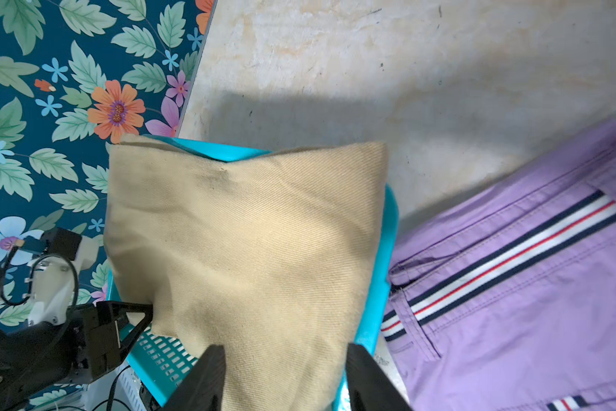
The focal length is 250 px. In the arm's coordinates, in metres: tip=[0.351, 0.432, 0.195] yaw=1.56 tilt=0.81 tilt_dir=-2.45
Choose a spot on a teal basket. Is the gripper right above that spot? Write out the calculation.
Teal basket: pixel (161, 357)
Where the gripper would land: (338, 320)
Offset right in the image ≈ -0.229 m
Offset up in the image ≈ -0.078 m
Image right, in the arm's axes = (cos(yaw), sin(yaw)) = (cos(1.56), sin(1.56)) = (0.011, 1.000)
Image up, in the arm's axes = (-sin(yaw), cos(yaw)) = (-1.000, 0.011)
Move = offset right × image right + offset up × image up = -0.229 × (0.011, 1.000) + (-0.078) × (-1.000, 0.011) = (0.075, -0.230) m
Target = tip + move = (0.351, 0.432) + (0.075, -0.230) = (0.426, 0.202) m
Length of the move = √(0.075² + (-0.230)²) = 0.242 m
Lined up (within 0.02 m)? 0.242 ≥ 0.02, so no
